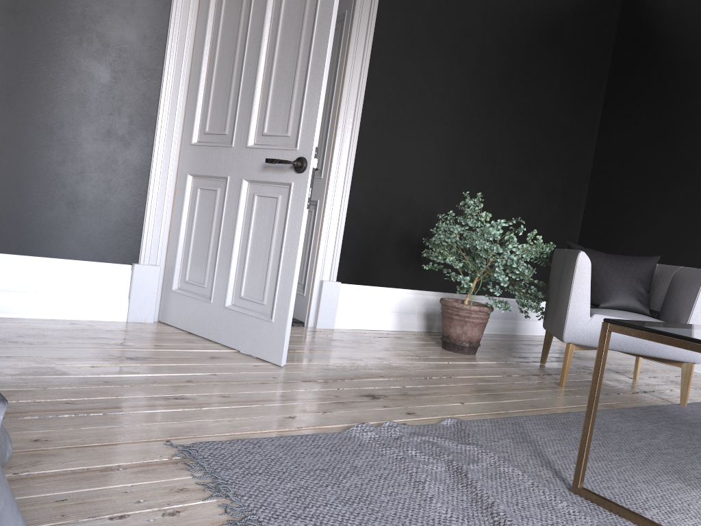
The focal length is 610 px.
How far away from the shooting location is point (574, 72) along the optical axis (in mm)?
5541

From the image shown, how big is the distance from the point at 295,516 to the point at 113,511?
0.42 meters

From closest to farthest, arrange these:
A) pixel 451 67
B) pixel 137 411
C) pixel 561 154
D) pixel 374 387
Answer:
pixel 137 411 < pixel 374 387 < pixel 451 67 < pixel 561 154

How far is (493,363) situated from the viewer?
398 centimetres

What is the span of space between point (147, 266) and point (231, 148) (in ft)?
2.82

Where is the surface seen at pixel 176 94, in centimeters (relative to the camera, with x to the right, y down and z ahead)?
(-101, -104, 350)

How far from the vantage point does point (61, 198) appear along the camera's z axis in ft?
10.6

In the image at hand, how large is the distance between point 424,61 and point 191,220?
86.2 inches

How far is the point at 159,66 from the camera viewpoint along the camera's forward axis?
11.3 ft

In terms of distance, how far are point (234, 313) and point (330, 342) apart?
80 cm

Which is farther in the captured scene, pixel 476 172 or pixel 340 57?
pixel 476 172

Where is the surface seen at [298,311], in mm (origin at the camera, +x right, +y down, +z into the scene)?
(-374, 261, 4386)

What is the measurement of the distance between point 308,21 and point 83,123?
4.35 ft

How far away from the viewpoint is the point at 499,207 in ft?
17.1

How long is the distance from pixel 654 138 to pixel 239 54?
12.9ft

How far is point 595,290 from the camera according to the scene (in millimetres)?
3774

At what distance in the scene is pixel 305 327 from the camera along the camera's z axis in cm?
425

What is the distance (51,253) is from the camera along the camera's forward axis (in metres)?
3.25

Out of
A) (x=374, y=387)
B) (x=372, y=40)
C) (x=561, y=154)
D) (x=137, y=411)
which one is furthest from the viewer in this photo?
(x=561, y=154)

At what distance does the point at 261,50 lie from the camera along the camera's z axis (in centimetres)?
315

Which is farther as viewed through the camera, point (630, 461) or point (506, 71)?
point (506, 71)

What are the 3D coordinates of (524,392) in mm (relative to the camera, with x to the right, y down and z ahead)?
(925, 627, 3236)

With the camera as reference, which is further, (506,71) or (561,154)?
(561,154)
